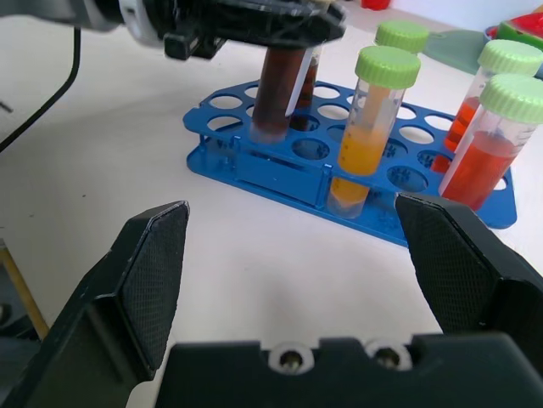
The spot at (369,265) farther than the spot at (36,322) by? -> 44 mm
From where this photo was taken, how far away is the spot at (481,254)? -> 65 mm
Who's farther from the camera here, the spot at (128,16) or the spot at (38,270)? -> the spot at (38,270)
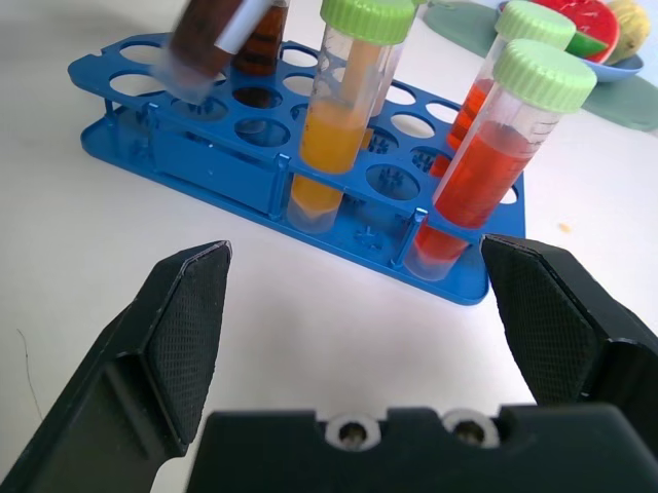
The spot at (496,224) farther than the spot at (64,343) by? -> 42 mm
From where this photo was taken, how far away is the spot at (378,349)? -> 186 mm
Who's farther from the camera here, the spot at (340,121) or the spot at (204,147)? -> the spot at (204,147)
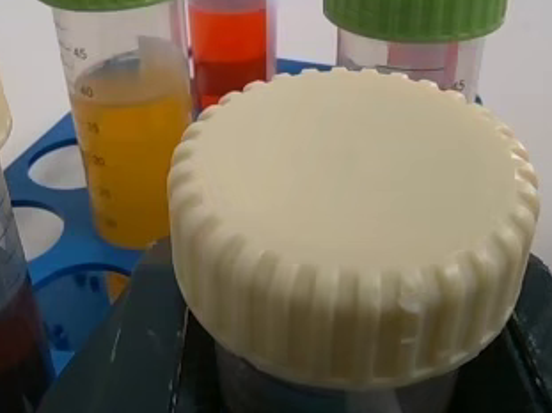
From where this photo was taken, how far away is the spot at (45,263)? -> 168 mm
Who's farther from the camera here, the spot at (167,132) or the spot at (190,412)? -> the spot at (167,132)
